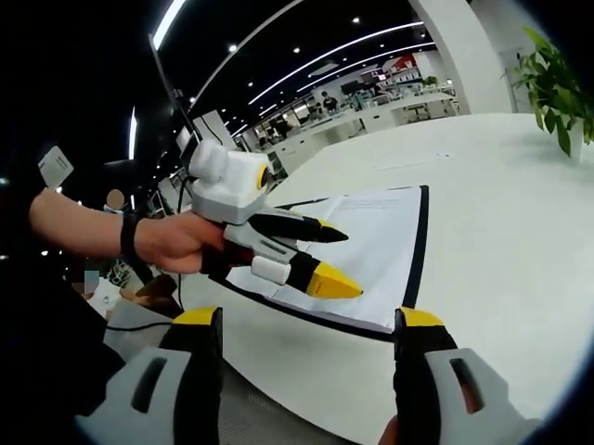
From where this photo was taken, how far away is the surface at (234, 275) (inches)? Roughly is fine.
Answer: Roughly 16 inches
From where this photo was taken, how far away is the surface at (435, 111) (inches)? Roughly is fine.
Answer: Roughly 127 inches
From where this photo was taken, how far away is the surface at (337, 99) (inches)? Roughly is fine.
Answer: Roughly 187 inches
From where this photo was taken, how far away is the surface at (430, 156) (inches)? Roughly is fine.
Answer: Roughly 17 inches
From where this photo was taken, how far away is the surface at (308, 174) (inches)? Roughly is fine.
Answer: Roughly 32 inches
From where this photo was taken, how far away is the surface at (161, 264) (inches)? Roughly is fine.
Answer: Roughly 7 inches
